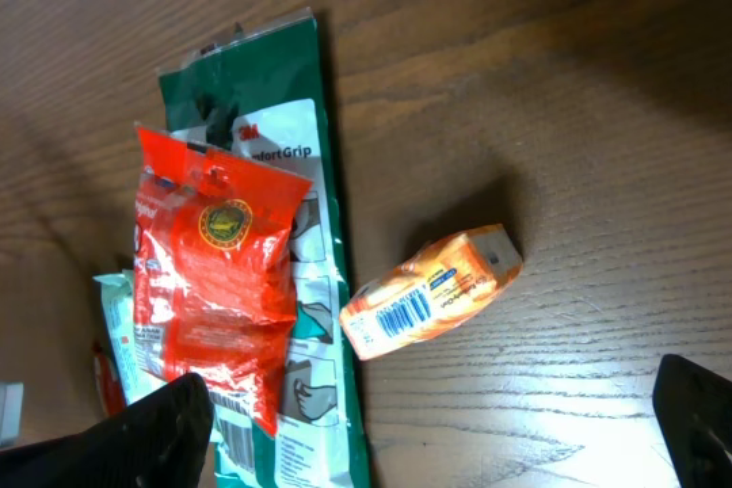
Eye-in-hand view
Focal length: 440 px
- From the camera's perspective, should a hand pushing the long dark green pouch sideways toward the gripper start on its left or right side?
- Left.
- Numbering the items starting from the image's right edge, which gets number 1, the packet at (412, 305) or the long dark green pouch?
- The packet.
- After spinning the image a full circle, would the red snack bag at (218, 201) lie right or left of centre?
- Left.
- If detections are sorted by top-left-origin y in ascending order, which comes first, the packet at (412, 305) or the long dark green pouch?
- The long dark green pouch.
- Bucketing x into two bins where bin 0 is the right half, which does the red snack bag at (218, 201) fall in, column 0 or column 1?
- Column 1.
